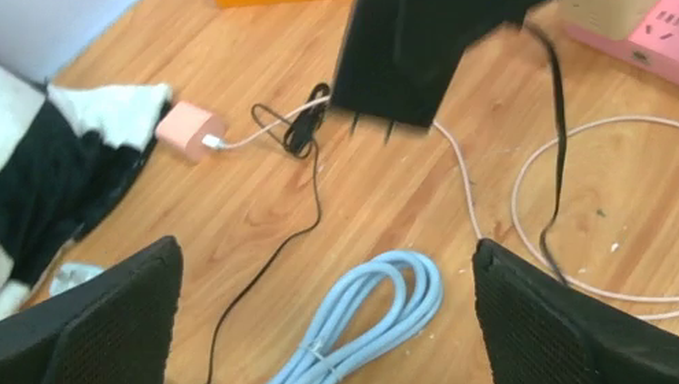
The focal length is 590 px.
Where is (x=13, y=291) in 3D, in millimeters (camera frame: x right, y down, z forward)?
(-253, 77, 453)

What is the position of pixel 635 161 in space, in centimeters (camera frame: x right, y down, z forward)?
(20.2, -2.1, 40.7)

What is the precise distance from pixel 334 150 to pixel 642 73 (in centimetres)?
24.1

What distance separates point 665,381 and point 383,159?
1.313 feet

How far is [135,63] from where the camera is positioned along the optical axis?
0.61 m

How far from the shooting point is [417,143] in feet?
1.52

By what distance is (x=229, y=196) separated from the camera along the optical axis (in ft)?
1.58

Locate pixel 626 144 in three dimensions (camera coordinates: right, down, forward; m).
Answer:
(0.200, -0.033, 0.415)

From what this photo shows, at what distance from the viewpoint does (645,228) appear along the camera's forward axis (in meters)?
0.38

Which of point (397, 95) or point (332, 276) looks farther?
point (332, 276)

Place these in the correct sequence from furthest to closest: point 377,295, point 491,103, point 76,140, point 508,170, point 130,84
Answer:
point 130,84 → point 76,140 → point 491,103 → point 508,170 → point 377,295

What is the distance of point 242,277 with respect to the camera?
1.432 feet

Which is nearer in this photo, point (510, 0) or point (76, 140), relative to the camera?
point (510, 0)

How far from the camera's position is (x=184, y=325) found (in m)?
0.43

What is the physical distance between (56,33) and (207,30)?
7.11 inches

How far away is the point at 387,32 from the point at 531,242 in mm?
264

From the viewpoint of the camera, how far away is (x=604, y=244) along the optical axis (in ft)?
1.25

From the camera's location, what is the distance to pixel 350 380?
0.38 metres

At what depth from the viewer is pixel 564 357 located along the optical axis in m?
0.09

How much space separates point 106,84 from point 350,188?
311mm

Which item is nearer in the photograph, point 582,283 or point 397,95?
point 397,95

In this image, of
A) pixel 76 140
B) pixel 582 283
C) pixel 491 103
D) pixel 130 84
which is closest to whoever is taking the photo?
pixel 582 283

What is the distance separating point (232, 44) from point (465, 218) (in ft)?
1.01
